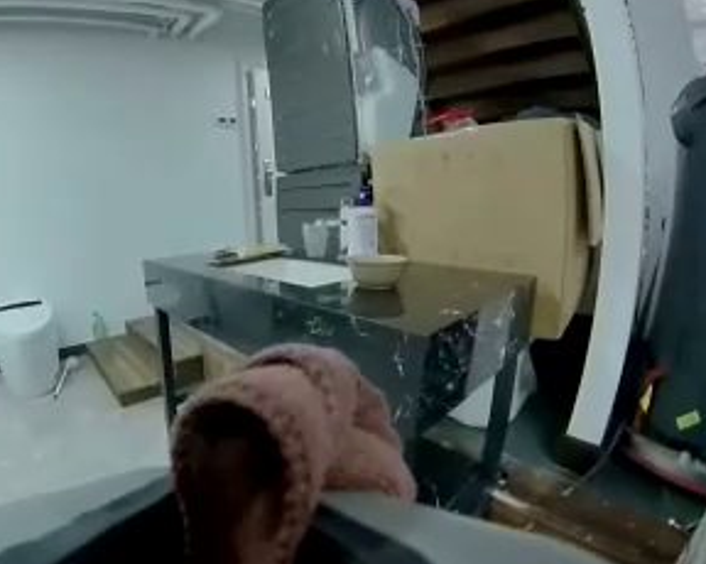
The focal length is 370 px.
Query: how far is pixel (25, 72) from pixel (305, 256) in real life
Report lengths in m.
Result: 2.45 m
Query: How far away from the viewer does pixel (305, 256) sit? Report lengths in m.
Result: 1.20 m
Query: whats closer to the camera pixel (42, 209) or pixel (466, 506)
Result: pixel (466, 506)
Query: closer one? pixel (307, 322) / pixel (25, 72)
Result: pixel (307, 322)
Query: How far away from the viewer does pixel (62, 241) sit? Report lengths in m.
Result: 2.02 m
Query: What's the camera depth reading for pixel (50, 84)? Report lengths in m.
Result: 1.81 m
